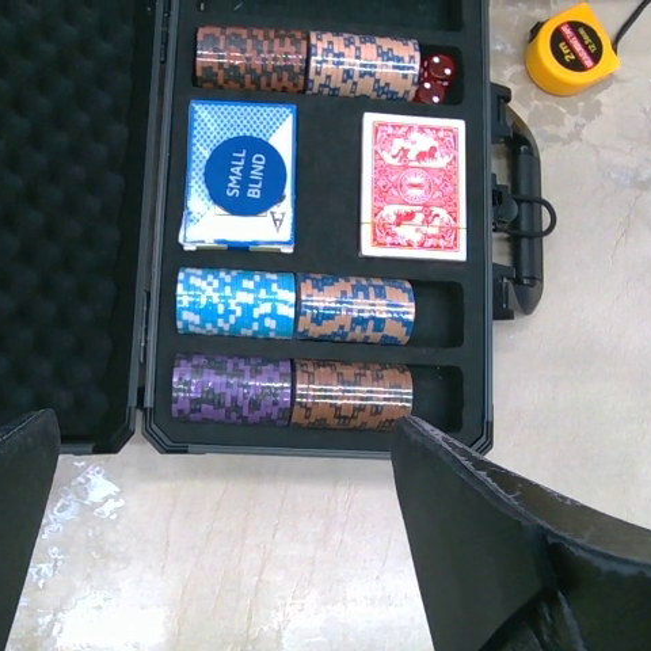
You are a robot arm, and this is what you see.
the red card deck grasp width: 0.06 m
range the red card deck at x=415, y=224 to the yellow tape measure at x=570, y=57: 0.20 m
